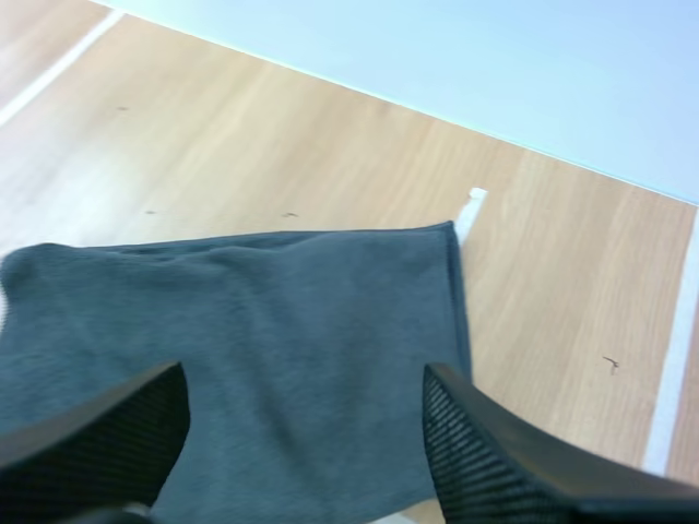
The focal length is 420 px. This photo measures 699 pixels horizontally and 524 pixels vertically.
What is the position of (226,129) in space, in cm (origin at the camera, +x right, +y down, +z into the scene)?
(-11.7, -12.6, 38.7)

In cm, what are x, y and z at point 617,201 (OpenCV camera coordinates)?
(20.8, -5.1, 33.1)

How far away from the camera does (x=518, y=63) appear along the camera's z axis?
39.9cm

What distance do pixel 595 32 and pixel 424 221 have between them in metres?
0.278

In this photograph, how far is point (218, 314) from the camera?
300 millimetres

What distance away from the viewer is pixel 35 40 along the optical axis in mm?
456

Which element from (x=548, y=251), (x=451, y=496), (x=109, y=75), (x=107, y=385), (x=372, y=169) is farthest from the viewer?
(x=109, y=75)

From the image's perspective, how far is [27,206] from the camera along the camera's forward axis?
1.187 feet

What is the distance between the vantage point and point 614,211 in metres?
0.328

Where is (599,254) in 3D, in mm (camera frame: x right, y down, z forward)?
(183, -8, 313)

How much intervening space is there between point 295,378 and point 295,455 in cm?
4.8

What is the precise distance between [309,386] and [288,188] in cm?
16.5

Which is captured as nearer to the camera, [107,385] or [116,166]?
[107,385]

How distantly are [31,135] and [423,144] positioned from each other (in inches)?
14.49

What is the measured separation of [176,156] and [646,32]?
0.461 metres

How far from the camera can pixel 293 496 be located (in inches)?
10.06

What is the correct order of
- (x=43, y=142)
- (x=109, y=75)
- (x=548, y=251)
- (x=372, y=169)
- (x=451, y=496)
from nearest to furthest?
(x=451, y=496)
(x=548, y=251)
(x=372, y=169)
(x=43, y=142)
(x=109, y=75)

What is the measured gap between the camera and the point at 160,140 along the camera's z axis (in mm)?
387

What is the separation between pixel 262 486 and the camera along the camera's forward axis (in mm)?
258

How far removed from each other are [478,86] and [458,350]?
0.250 m

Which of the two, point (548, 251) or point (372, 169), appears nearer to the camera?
point (548, 251)

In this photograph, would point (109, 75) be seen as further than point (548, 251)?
Yes

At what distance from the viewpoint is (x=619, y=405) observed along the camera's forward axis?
269mm
